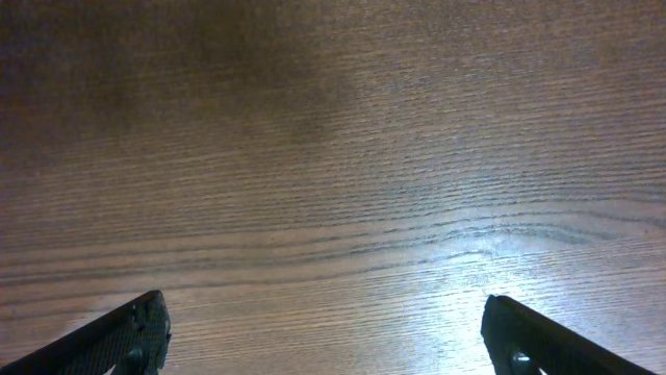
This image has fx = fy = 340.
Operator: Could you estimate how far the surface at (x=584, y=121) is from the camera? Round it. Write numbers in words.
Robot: Sixteen centimetres.
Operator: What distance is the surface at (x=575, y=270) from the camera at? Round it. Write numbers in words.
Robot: Eighteen centimetres.
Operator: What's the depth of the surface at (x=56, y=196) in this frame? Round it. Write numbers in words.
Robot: Sixteen centimetres.
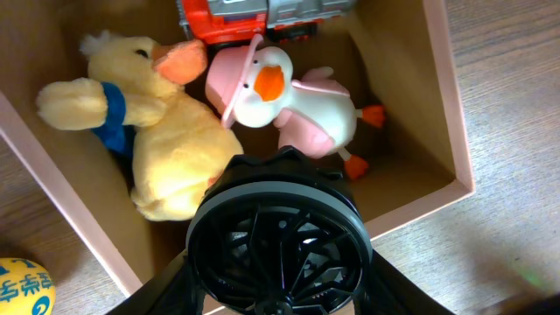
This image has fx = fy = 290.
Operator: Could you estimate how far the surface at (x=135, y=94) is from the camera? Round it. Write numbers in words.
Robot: Fifteen centimetres.
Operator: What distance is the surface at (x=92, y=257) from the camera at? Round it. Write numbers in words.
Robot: Twenty-three centimetres.
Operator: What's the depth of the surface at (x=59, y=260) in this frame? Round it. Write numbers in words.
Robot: Twenty-three centimetres.
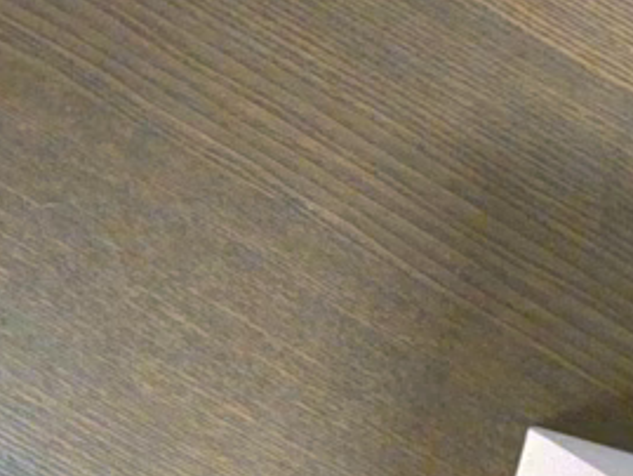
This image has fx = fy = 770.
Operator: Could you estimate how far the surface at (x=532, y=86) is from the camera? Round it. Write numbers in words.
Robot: Twenty-nine centimetres.
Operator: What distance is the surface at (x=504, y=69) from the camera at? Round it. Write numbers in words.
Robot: Twenty-nine centimetres.
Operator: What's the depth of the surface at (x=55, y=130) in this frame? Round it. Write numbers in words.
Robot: Thirty centimetres.
